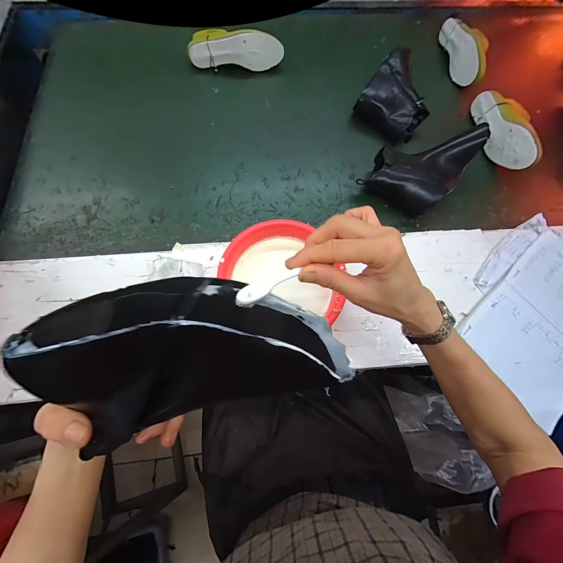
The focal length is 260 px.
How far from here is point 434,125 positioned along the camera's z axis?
754mm

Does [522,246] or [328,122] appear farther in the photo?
[328,122]

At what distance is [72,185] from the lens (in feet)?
1.799

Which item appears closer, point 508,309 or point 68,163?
point 508,309

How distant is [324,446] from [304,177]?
0.515 m

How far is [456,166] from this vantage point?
54.2cm

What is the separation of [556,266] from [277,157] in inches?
23.52

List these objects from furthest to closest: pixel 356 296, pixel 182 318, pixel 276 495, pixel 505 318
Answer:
pixel 505 318, pixel 276 495, pixel 356 296, pixel 182 318

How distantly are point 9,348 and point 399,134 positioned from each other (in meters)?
0.718

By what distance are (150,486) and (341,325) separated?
1.079 m

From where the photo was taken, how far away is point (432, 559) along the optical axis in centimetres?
19.3

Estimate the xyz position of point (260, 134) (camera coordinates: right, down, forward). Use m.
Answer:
(-0.051, -0.350, 0.615)

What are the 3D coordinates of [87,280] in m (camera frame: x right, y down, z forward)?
(-0.332, -0.002, 0.441)

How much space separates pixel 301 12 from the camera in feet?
2.435

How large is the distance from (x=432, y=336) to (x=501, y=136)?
61.0 cm

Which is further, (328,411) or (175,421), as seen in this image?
(328,411)

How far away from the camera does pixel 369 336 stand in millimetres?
442

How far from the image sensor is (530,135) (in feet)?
1.751

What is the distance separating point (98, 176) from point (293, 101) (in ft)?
1.598

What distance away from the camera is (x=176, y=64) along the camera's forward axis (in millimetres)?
668

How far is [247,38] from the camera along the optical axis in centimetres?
61.4

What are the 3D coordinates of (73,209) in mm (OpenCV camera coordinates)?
(-432, -149, 533)

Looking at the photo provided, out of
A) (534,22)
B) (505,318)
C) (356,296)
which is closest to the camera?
(356,296)
